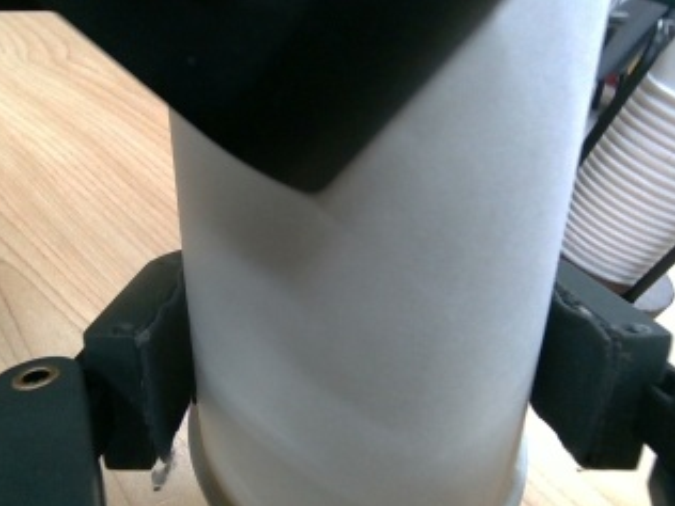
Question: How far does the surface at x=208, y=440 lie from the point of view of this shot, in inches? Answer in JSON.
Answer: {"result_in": 3.1}

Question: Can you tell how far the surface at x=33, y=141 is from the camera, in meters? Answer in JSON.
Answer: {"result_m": 0.237}

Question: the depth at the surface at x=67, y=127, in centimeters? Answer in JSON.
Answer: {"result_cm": 25.7}

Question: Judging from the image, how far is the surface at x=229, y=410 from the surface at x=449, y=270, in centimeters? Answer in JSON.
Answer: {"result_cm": 3.9}

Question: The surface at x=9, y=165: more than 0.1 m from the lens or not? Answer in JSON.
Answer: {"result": true}

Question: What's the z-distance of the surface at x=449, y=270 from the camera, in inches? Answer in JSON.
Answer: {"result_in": 2.0}

